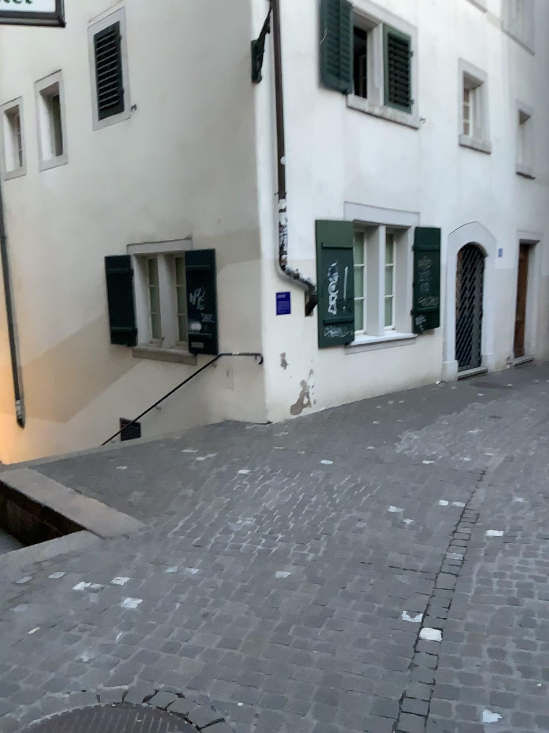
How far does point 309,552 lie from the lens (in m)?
3.71

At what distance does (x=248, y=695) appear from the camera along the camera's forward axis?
7.56 ft

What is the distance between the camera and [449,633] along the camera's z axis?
9.18ft

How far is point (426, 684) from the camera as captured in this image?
2.40 m

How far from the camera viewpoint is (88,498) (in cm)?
485

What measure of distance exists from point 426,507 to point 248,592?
1852 millimetres

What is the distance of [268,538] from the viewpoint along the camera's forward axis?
3938 millimetres

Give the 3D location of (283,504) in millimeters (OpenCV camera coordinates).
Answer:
(73, 1095, 4594)

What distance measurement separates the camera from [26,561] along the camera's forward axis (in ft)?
12.2

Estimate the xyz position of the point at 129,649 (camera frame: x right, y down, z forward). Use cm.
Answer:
(-62, 125, 261)

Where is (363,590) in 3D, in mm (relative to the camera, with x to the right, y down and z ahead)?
(476, 1224, 3229)

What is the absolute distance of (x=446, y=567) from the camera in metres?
3.52

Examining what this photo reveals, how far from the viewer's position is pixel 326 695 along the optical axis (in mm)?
2322

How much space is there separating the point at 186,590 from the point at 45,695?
103 cm
